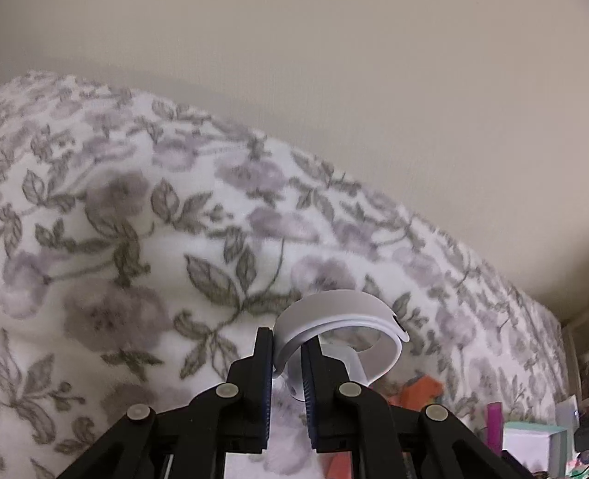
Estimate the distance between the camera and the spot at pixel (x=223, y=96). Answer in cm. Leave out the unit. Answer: 34.4
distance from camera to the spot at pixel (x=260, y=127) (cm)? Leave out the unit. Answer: 36.2
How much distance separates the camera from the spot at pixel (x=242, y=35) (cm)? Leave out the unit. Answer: 28.7
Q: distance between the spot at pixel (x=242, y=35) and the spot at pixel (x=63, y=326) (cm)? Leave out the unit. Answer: 35.9
